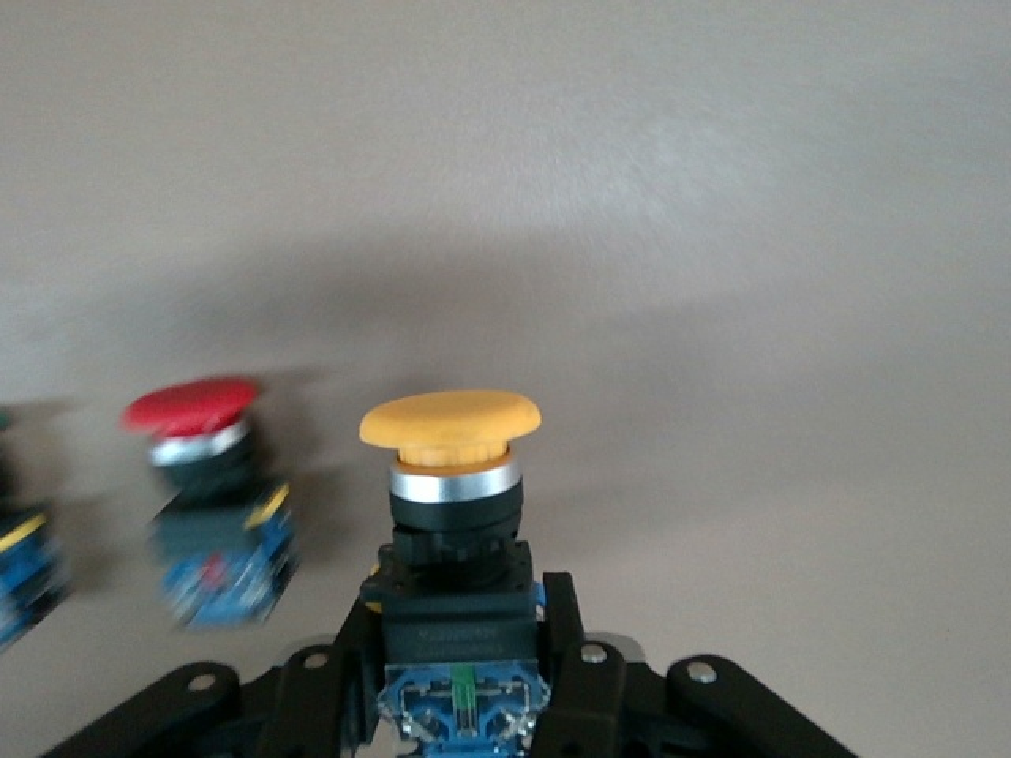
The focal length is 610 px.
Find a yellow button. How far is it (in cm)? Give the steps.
Pixel: (465, 427)
Edges: (360, 428), (534, 428)
Span in the image = 534 - 360 = 174 px
True span ≈ 3.9 cm
Distance = focal length * true span / span in the image = 610 * 3.9 / 174 = 13.7 cm
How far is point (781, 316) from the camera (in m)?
0.214
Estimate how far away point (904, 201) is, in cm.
20.5
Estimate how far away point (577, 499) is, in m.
0.229
